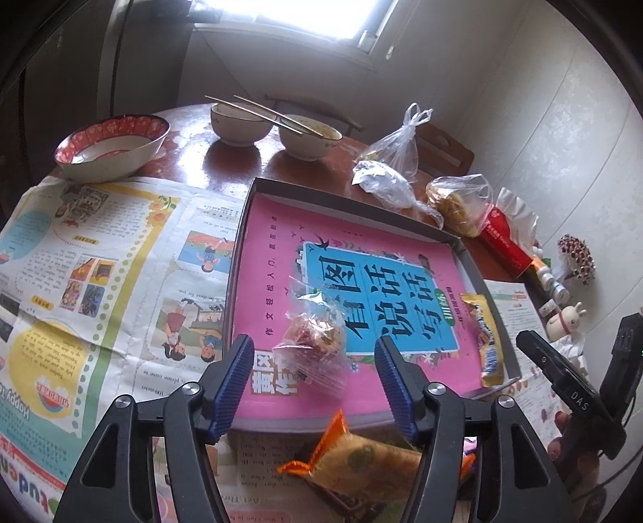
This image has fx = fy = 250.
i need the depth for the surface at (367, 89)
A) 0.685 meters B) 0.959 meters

B)

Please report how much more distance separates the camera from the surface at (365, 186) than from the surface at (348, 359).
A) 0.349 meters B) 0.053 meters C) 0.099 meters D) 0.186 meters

D)

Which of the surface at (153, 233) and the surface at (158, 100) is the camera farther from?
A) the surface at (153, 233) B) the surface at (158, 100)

B)

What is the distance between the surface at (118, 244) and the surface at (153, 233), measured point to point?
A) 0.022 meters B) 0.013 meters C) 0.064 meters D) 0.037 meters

D)

